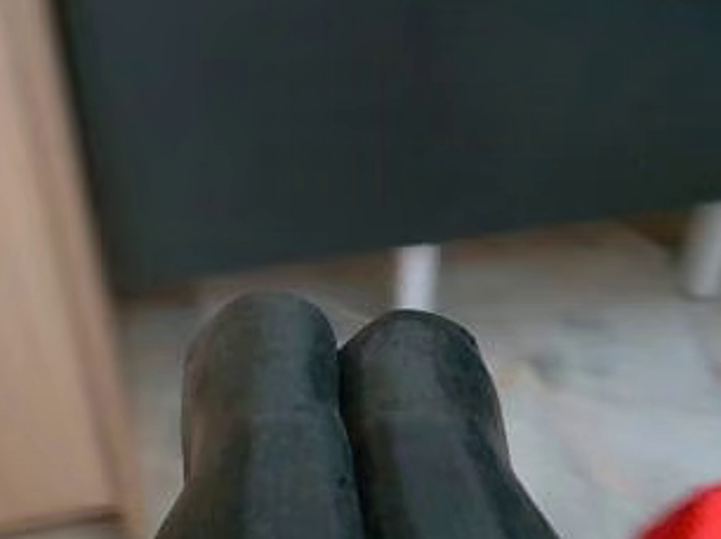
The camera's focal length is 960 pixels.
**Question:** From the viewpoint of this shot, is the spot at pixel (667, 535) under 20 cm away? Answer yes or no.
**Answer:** No.

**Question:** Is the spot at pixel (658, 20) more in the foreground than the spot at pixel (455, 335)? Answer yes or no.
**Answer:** No.

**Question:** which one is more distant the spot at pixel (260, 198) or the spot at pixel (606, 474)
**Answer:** That's the spot at pixel (606, 474).

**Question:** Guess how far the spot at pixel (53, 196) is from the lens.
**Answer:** Estimated at 68.1 cm.

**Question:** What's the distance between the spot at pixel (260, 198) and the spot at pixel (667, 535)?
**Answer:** ~55.6 cm

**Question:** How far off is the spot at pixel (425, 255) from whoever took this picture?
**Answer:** Somewhere near 116.2 cm.

